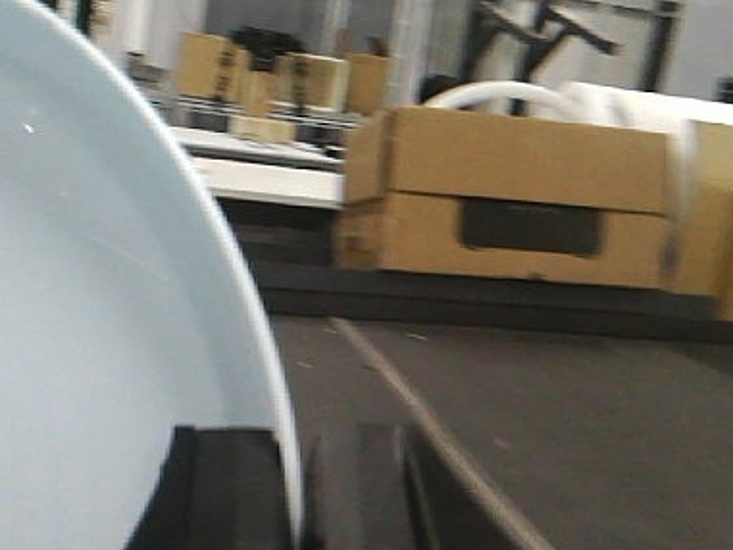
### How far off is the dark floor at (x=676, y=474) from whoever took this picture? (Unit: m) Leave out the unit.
1.028

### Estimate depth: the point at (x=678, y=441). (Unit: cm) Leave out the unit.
112.5

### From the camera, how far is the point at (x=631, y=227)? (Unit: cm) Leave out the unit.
146.9

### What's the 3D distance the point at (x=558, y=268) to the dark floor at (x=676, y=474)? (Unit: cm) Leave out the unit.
47.4

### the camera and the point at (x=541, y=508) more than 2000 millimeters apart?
no

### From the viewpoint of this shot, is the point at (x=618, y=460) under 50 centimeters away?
no

